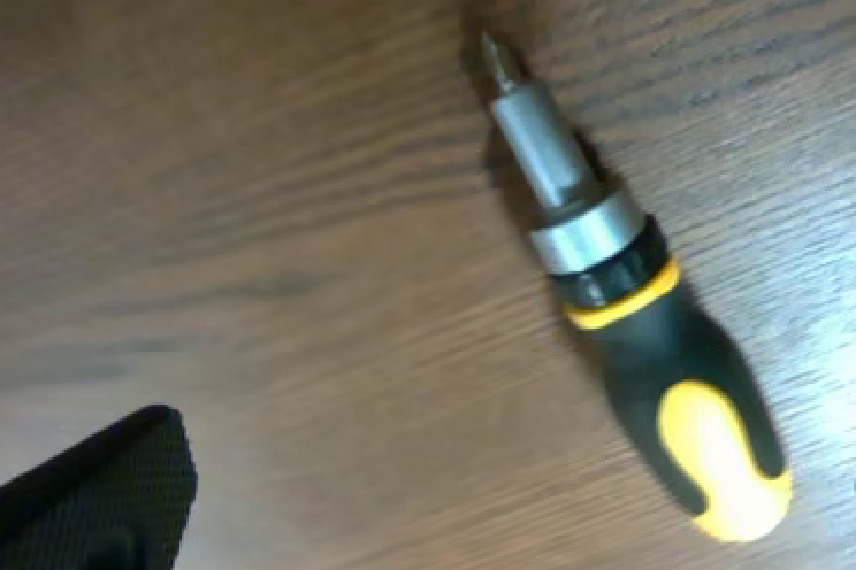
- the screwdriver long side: 0.121 meters
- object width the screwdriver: 0.024 meters
